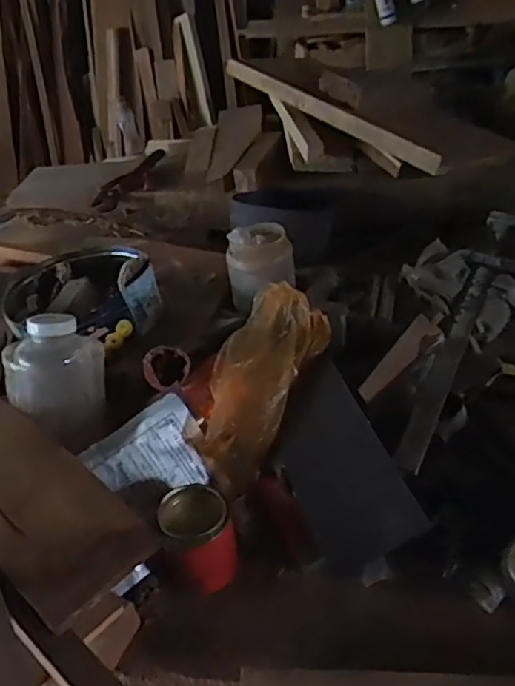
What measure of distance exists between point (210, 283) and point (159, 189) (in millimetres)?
396

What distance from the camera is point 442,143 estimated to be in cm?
94.9

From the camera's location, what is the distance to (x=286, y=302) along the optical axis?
0.717 m

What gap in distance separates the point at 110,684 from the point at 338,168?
0.972m

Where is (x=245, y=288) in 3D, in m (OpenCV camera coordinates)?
(-0.017, -0.079, 0.826)

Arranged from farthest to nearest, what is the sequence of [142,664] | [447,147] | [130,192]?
[130,192] → [447,147] → [142,664]

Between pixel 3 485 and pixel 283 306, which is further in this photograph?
pixel 283 306

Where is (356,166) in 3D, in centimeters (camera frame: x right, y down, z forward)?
(19.7, -35.5, 113.9)

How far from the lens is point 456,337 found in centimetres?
73.1

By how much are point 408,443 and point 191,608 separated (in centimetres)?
27.9

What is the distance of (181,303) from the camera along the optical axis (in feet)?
2.977

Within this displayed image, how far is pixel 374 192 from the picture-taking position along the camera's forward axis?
1.123 metres

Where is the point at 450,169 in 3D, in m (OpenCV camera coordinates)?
(0.327, -0.295, 0.963)

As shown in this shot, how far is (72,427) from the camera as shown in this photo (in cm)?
65.9

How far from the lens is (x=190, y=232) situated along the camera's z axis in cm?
125.8

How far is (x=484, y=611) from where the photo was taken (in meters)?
0.521

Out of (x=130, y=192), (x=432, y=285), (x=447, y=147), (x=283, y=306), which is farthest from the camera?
(x=130, y=192)

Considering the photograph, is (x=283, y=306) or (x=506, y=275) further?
(x=506, y=275)

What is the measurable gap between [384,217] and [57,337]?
696mm

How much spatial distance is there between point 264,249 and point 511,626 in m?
0.523

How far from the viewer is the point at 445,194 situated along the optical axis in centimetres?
97.4

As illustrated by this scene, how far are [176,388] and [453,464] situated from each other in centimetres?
31.3

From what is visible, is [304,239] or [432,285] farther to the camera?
[304,239]
